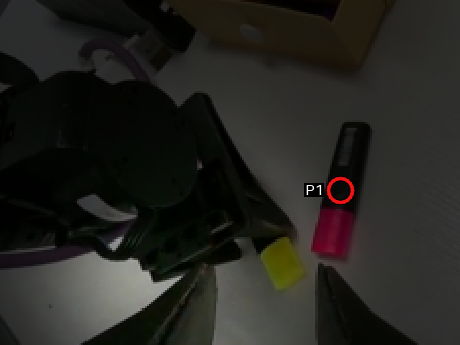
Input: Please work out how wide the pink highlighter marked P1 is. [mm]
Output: 26
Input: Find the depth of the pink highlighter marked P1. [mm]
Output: 390
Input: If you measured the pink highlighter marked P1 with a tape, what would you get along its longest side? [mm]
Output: 107
